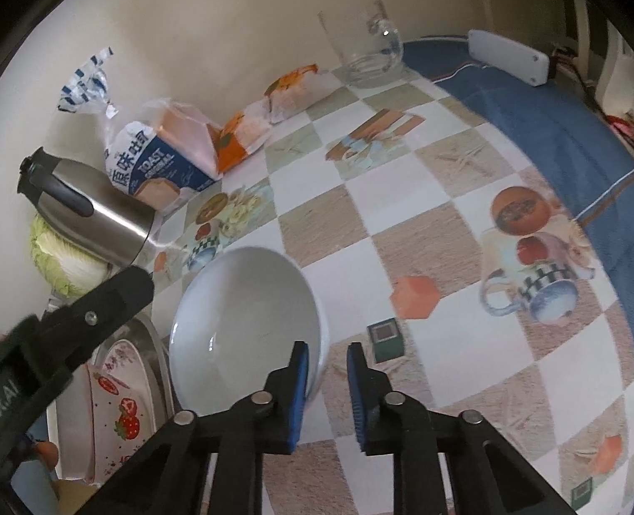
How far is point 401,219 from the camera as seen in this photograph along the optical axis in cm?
17.3

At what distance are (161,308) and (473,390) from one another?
0.306m

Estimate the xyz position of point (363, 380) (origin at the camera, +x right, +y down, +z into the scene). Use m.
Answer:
(0.017, 0.043, 0.083)

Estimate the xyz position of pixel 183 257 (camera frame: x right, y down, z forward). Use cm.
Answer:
(-15.5, -0.2, 27.0)

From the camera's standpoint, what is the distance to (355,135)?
0.762 feet

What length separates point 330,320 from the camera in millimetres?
165

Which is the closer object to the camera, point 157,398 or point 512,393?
point 512,393

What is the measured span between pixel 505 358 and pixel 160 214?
46.3 cm

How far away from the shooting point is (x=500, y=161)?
0.155 m

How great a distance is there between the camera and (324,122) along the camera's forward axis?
265 mm

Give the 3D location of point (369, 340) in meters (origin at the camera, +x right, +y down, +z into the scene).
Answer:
(0.032, 0.050, 0.148)

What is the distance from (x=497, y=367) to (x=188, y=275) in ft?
0.930

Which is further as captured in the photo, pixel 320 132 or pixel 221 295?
pixel 320 132

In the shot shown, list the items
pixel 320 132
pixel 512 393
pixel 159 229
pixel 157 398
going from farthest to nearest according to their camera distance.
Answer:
pixel 159 229 > pixel 320 132 > pixel 157 398 > pixel 512 393

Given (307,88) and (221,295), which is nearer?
(221,295)

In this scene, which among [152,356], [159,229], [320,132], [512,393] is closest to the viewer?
[512,393]

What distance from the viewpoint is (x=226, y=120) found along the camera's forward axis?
1.225ft

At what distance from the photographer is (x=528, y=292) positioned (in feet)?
0.376

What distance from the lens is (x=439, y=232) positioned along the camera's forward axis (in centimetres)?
15.7

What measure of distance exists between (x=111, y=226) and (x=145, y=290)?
33.2cm

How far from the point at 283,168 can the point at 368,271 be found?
5.91 inches

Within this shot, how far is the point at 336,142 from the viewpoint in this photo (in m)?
0.239

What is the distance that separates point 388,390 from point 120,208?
1.405 feet
